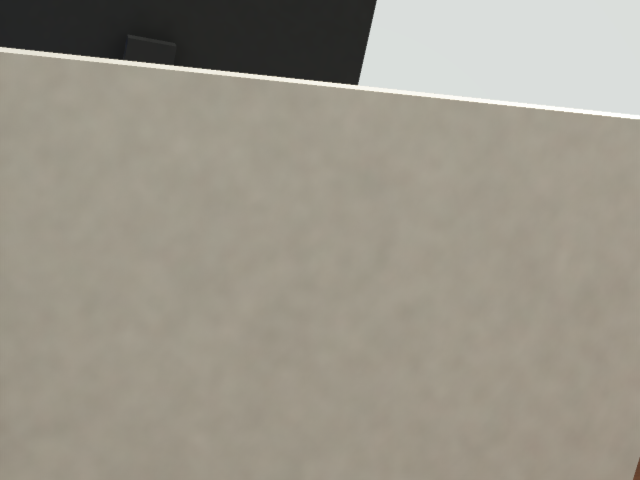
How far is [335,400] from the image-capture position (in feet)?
4.352

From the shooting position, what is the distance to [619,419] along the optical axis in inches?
62.86

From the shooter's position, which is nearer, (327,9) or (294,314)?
(294,314)

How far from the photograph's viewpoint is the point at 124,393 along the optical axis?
3.874 ft

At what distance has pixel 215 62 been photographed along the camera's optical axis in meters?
1.531

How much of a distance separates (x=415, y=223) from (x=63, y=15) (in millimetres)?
483

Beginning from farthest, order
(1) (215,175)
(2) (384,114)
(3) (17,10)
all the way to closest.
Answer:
(3) (17,10) > (2) (384,114) > (1) (215,175)

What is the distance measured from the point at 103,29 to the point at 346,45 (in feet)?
0.929

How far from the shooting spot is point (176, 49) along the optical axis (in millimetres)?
1518

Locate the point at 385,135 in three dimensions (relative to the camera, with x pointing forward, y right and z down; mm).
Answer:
(1246, 62, -99)

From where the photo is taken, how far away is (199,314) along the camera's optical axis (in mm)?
1197

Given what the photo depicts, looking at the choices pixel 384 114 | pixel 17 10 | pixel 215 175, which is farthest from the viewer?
pixel 17 10

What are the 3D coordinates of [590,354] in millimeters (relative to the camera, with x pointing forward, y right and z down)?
(1524, 313, 132)

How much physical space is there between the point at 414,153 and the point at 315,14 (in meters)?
0.333

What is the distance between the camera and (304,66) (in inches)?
61.13

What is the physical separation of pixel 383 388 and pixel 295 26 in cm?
44.9

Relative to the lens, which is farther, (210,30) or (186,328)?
(210,30)

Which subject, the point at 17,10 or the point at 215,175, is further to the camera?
the point at 17,10

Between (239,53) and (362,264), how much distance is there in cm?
37.1

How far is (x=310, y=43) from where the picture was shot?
60.85 inches

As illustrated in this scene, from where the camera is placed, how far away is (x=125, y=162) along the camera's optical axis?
1.102 meters

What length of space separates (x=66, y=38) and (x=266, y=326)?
46.0cm

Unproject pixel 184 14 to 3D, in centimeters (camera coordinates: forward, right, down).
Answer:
(150.7, -15.5, -25.8)
